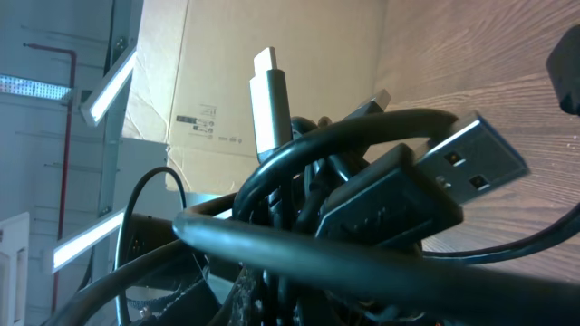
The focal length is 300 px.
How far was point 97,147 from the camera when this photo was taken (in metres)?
3.534

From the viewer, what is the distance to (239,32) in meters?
1.002

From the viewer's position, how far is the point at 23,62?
3.316 m

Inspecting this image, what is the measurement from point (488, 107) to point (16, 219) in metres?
3.701

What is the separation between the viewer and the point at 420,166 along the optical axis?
0.079 metres

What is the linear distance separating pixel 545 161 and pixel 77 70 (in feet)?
14.069

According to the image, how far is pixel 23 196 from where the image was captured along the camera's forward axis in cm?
333.6

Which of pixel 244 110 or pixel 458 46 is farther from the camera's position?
pixel 244 110

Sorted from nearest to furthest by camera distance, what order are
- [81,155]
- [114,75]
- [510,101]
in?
[510,101], [114,75], [81,155]

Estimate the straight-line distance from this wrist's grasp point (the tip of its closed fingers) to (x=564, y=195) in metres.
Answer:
0.405

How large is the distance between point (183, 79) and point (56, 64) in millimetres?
3425

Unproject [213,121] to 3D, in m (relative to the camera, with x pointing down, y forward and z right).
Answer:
(-0.139, 1.023, -0.257)

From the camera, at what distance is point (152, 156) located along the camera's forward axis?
3.591m

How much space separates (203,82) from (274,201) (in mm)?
1001

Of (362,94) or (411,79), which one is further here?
(362,94)

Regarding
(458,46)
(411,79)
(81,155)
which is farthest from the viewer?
(81,155)

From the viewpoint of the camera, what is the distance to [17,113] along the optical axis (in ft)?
10.782

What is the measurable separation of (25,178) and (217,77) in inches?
142.88

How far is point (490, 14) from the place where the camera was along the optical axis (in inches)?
19.66

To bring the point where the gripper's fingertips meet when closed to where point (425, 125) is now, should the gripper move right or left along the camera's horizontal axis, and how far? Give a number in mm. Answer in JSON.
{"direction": "right", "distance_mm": 38}

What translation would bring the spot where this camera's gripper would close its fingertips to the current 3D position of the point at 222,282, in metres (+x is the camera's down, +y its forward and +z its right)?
(0.028, 0.058, -0.034)

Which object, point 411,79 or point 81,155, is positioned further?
point 81,155

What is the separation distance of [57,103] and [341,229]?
424.9 cm

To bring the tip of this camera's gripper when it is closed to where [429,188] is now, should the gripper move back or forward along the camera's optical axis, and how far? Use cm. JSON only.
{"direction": "back", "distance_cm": 1.7}

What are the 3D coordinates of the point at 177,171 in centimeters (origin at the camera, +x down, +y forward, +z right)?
(3.4, 102.8, -38.6)

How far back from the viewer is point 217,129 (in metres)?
1.025

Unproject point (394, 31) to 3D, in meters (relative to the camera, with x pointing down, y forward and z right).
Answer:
(-0.398, 0.894, 0.326)
